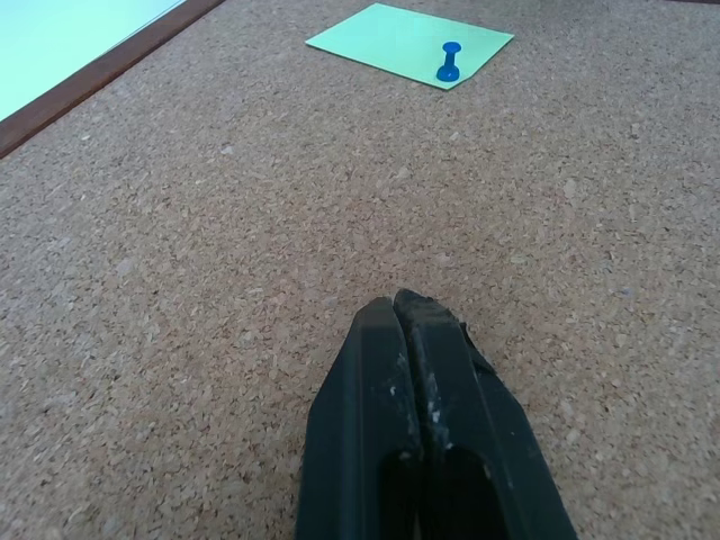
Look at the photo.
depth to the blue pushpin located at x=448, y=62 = 0.169 m
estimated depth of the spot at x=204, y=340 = 0.107 m
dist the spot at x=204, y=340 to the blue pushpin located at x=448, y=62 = 0.135 m
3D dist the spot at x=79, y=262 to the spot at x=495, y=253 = 0.116 m
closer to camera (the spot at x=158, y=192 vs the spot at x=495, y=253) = the spot at x=495, y=253
